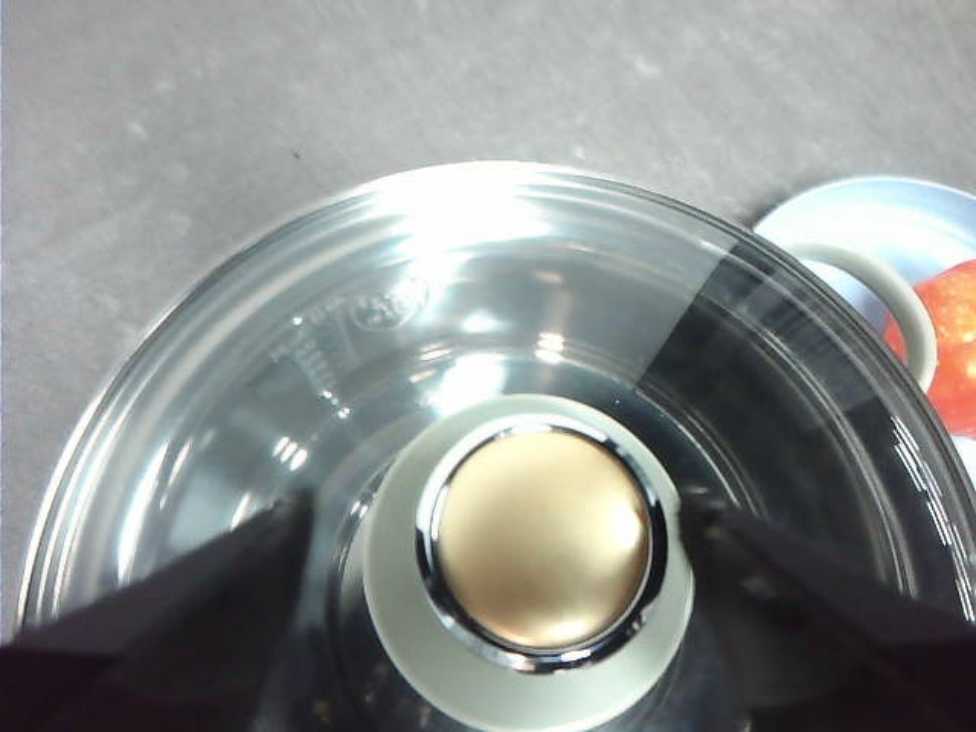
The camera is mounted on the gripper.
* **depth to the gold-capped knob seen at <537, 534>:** 13 cm.
